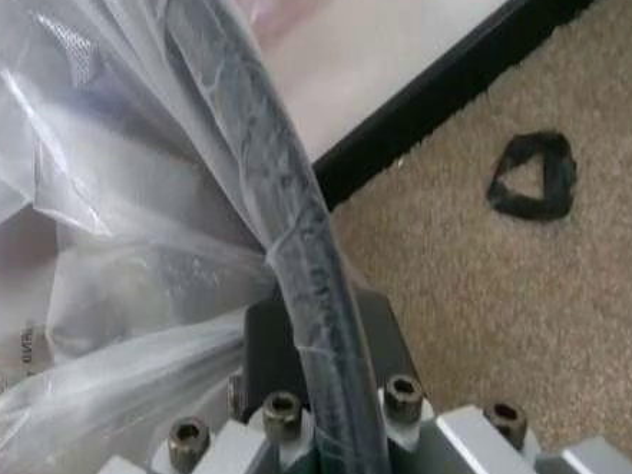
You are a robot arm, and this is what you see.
depth at pixel 475,3: 40.0cm.
depth at pixel 489,92: 43.9cm.
pixel 433,172 range from camera: 43.8cm.
line length pixel 475,3 to pixel 516,168: 10.4cm.
pixel 422,79 distance to camera: 42.5cm.
pixel 316,136 distance from viewpoint: 43.1cm.
pixel 366,169 depth estimate: 46.0cm.
pixel 516,168 z-depth: 40.2cm.
